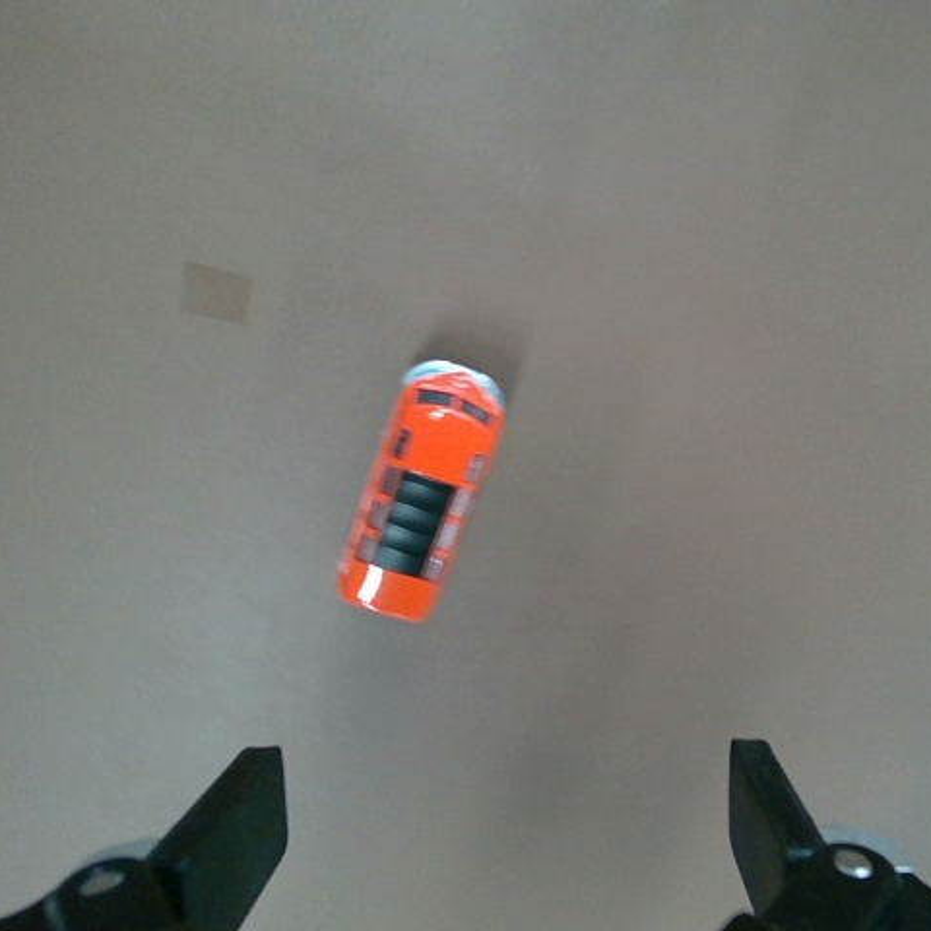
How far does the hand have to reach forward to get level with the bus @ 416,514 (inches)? 7.1 in along the approach axis.
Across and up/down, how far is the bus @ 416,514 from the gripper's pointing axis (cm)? You'd move 5.5 cm left and 2.8 cm up.
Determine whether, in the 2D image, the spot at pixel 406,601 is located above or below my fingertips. In the 2D image, the spot at pixel 406,601 is above the fingertips.
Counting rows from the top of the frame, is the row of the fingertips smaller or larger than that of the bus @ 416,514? The row number is larger for the fingertips.
